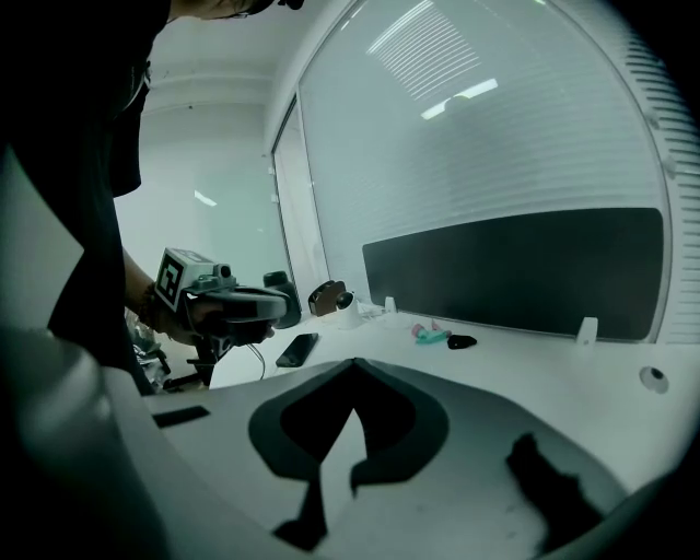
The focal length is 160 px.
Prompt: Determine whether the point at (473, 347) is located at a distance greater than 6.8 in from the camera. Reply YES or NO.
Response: YES

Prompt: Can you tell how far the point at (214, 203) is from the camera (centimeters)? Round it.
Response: around 143 cm

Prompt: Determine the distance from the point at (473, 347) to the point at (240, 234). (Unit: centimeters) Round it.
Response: around 210 cm

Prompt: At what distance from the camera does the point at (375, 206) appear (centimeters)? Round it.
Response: around 58 cm

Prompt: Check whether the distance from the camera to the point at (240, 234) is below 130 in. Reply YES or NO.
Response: YES

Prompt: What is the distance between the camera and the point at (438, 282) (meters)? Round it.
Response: around 0.42 m

